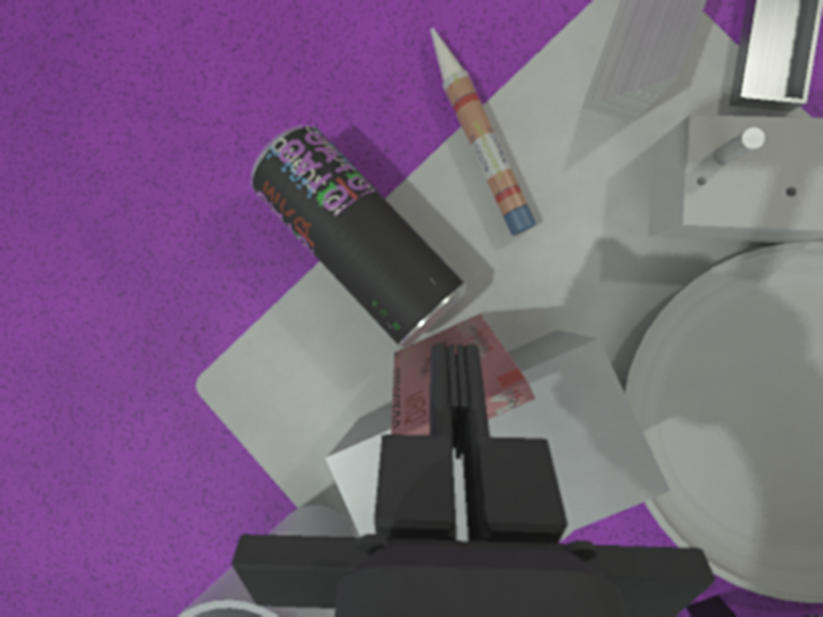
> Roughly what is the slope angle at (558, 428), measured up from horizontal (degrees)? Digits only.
0
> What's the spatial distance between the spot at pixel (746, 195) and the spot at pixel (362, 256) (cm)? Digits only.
20.2
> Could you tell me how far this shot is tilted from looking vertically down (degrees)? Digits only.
5
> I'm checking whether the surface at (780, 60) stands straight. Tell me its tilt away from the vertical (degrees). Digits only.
90
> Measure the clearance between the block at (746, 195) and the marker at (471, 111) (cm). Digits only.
6.9
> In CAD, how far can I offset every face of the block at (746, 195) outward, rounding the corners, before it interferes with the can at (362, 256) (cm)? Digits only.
11.6
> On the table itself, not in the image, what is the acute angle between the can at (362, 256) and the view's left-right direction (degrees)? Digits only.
47
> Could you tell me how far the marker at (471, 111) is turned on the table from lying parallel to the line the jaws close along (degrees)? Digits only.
65
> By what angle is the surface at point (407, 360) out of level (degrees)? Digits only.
75
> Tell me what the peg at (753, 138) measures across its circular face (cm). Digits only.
1.0
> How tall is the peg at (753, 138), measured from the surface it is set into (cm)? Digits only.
2.3
